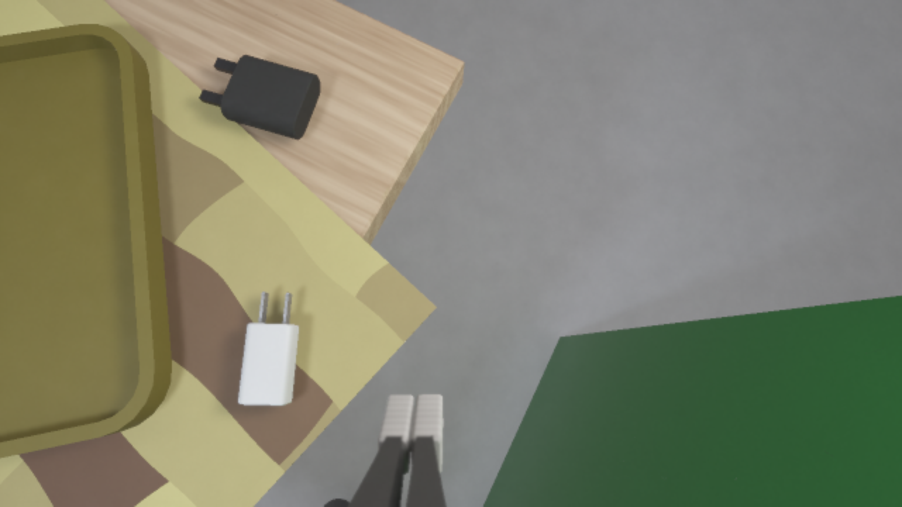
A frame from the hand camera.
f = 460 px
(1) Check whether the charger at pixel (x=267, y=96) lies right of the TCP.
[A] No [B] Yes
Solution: [A]
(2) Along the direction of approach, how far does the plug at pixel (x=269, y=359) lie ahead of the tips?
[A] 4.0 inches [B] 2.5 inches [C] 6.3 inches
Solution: [A]
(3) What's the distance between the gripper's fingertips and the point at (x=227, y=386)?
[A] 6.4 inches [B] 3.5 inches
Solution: [A]
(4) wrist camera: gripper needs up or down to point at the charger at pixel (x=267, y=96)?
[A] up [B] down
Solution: [A]
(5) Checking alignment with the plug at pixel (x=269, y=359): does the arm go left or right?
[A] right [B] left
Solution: [B]
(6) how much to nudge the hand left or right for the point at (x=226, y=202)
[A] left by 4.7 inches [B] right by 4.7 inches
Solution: [A]
